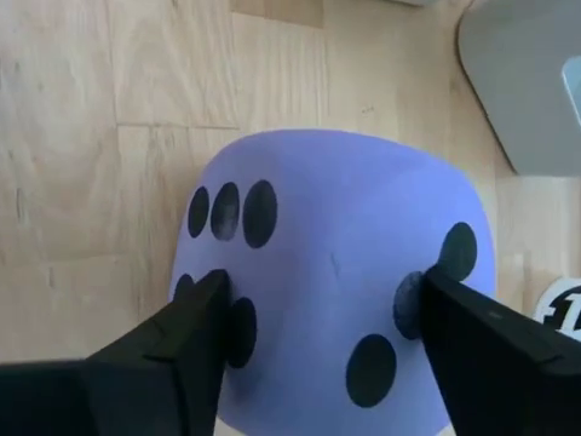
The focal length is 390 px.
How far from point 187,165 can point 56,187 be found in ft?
0.139

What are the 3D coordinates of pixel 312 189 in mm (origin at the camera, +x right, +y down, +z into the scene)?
(5, -6, 87)

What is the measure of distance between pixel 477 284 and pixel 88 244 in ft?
0.388

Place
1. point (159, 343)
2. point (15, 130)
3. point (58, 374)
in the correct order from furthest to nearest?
1. point (15, 130)
2. point (159, 343)
3. point (58, 374)

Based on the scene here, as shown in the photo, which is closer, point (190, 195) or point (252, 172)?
point (252, 172)

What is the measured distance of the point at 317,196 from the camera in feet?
0.282

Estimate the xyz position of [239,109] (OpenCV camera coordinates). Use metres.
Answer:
(-0.020, -0.042, 0.151)

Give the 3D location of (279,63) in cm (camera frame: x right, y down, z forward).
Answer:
(-0.5, -6.3, 15.9)

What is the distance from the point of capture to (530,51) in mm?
204

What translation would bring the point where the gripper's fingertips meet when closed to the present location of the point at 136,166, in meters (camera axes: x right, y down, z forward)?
(-0.062, -0.037, 0.023)

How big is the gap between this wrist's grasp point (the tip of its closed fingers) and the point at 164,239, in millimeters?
62

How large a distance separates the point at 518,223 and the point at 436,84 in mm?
111

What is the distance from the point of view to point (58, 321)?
12.2cm

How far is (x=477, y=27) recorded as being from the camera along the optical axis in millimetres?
213

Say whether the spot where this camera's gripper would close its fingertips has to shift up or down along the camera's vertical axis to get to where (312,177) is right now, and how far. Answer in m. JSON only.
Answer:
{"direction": "up", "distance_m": 0.028}

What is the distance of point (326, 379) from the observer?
0.277 feet

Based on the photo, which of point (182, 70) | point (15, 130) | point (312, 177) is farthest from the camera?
point (182, 70)

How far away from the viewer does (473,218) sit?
0.107 m

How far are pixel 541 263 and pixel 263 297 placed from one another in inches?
9.99

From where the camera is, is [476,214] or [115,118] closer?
[476,214]

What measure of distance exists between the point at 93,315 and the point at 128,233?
1.14 inches

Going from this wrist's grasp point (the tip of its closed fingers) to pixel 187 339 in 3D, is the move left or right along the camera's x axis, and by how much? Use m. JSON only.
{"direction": "left", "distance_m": 0.027}

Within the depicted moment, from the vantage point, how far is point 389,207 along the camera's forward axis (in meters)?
0.090

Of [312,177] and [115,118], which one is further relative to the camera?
[115,118]

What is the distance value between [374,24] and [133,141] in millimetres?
125

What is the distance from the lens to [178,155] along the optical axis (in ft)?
0.459

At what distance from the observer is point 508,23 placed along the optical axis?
202 millimetres
